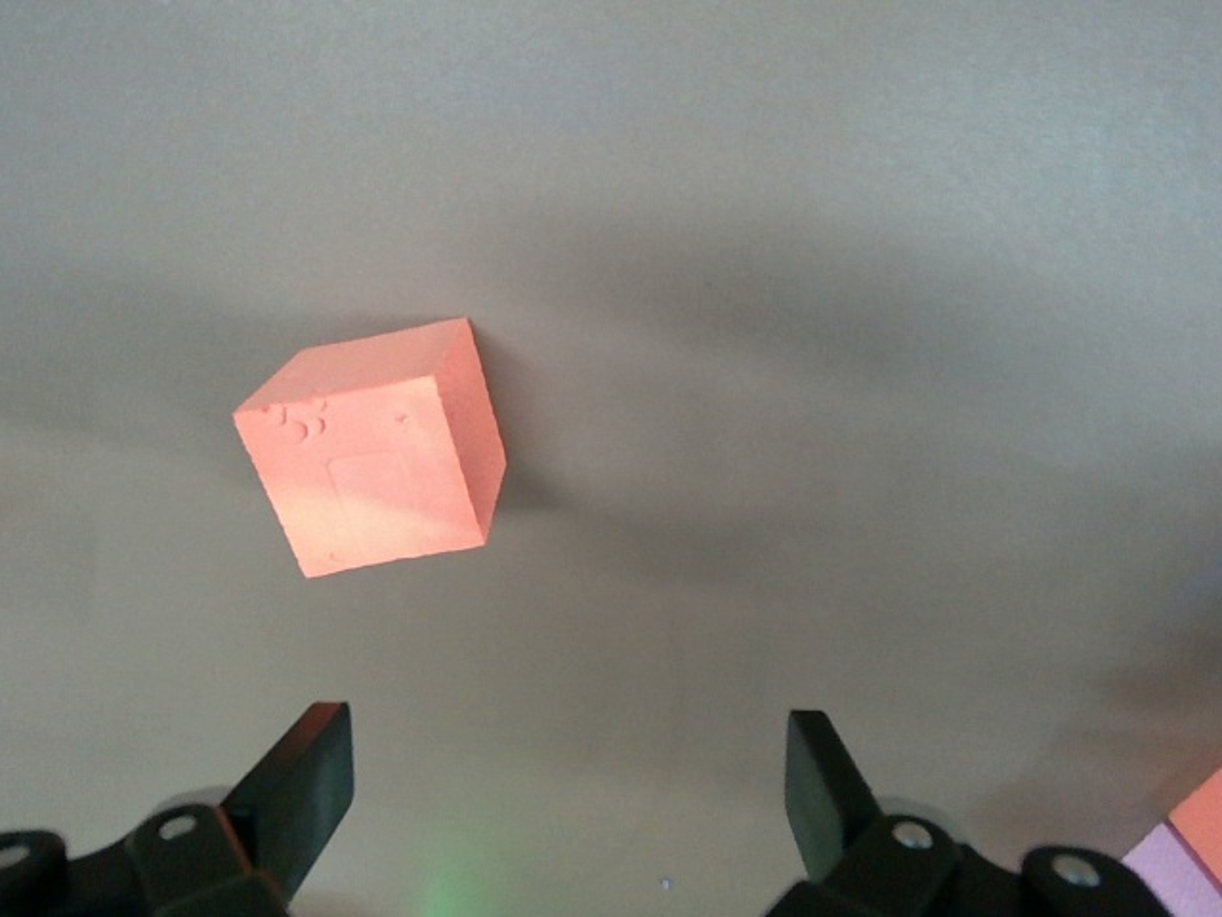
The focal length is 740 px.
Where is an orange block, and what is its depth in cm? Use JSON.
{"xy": [371, 438], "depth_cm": 22.0}
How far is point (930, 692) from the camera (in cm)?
35.1
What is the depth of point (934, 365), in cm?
27.5
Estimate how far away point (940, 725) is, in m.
0.361
